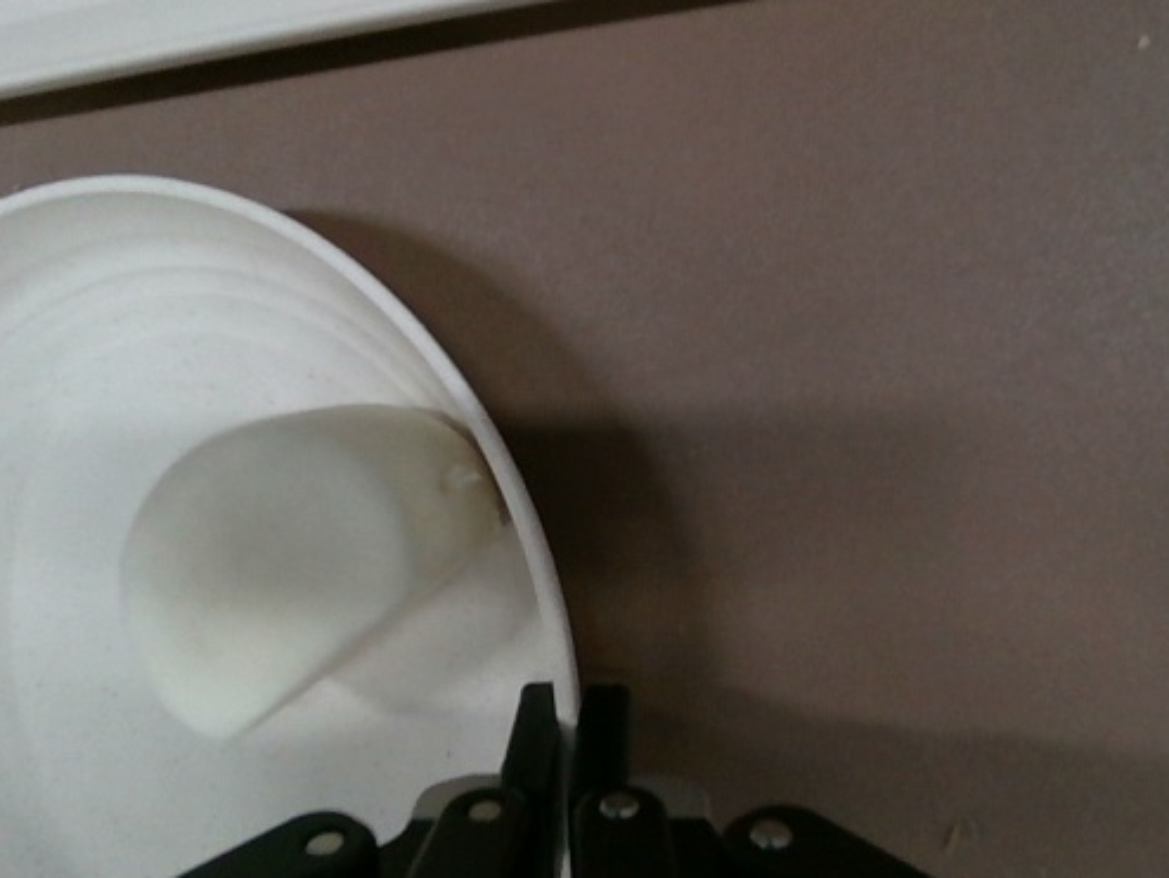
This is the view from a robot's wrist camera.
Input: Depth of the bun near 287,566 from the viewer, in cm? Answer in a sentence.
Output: The photo places the bun near 287,566 at a depth of 16 centimetres.
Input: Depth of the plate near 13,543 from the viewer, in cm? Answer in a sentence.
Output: The photo places the plate near 13,543 at a depth of 20 centimetres.
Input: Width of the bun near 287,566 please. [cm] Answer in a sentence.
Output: Measured across, the bun near 287,566 comes to 6 centimetres.
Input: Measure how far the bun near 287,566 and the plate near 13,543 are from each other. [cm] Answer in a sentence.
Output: A string stretched from the bun near 287,566 to the plate near 13,543 would measure 9 centimetres.
